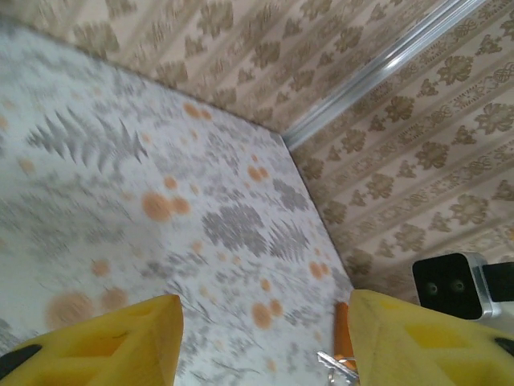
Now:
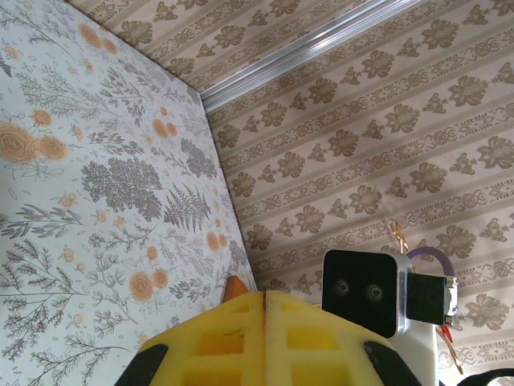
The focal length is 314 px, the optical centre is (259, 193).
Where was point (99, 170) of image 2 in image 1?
[214, 218]
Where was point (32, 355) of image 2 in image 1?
[191, 373]
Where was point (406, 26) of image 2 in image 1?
[480, 25]
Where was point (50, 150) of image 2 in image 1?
[179, 207]
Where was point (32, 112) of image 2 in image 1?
[164, 181]
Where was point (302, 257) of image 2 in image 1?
[408, 278]
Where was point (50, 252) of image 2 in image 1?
[190, 289]
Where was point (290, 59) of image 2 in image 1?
[361, 86]
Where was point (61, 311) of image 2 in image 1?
[205, 338]
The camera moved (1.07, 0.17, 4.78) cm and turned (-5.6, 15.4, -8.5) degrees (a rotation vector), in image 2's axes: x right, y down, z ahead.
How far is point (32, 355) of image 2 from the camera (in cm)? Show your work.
Same point in image 1: (191, 373)
Lens distortion: small
Without the rotation = (191, 373) rotated by (5.6, -15.4, 8.5) degrees = (75, 333)
Disparity in x = 75 − 32 = 43 px
Pixels from centre = 75 − 259 = -184 px
Depth = (focal length × move right − pixels from centre × move ahead) / disparity = (314 × 1.07 − (-184) × 4.78) / 43 = (335.98 − (-879.52)) / 43 = 1215.5 / 43 = 28.3 cm
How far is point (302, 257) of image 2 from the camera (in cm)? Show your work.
Same point in image 1: (408, 278)
Lens distortion: small
Without the rotation = (408, 278) rotated by (5.6, -15.4, 8.5) degrees = (302, 253)
Disparity in y = 253 − 257 = -4 px, too small to triangulate
Depth ≈ 74.0 cm
